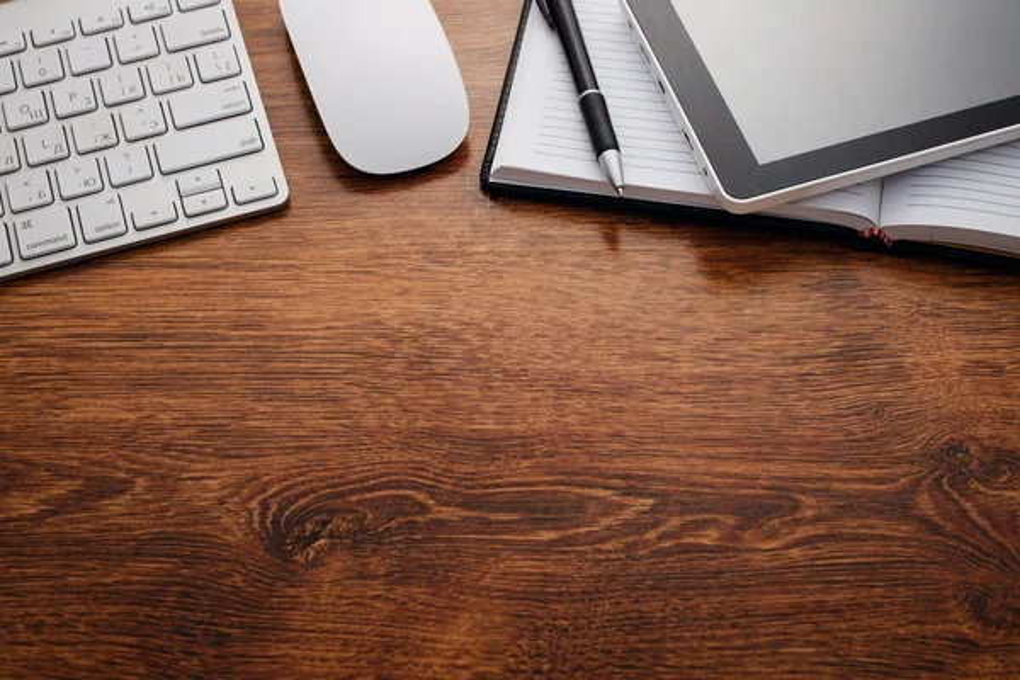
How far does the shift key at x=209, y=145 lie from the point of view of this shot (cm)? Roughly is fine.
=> 52 centimeters.
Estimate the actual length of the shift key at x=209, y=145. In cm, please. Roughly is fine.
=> 4 centimeters.
